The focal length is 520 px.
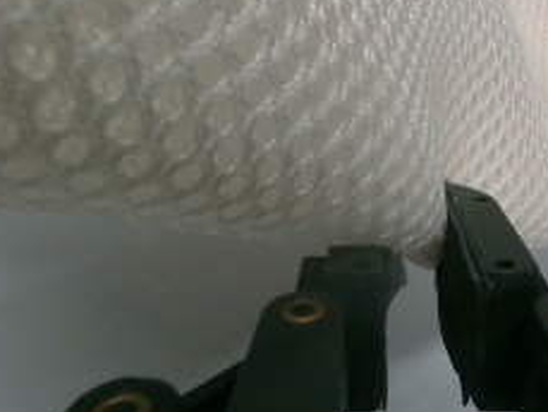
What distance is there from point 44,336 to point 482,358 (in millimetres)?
105

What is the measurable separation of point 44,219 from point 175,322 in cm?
4.5

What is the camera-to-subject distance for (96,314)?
13.8 cm

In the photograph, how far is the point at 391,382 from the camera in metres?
0.135

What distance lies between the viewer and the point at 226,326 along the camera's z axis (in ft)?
0.455

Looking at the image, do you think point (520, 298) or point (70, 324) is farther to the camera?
point (70, 324)

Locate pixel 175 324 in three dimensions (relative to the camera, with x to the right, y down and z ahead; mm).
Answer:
(-24, 30, 138)

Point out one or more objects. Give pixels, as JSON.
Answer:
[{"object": "mesh cloth", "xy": [214, 63]}]

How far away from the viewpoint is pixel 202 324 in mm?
139

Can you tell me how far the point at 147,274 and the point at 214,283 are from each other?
17 millimetres

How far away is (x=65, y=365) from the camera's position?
0.132m

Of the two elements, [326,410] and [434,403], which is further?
[434,403]

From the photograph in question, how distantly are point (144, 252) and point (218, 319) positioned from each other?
1.07 inches

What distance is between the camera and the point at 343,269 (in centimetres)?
7.9

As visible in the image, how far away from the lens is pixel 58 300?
13.9cm

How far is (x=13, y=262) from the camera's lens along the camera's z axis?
0.468 feet

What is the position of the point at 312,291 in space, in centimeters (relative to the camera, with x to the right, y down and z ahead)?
(0.6, 1.2, 7.6)
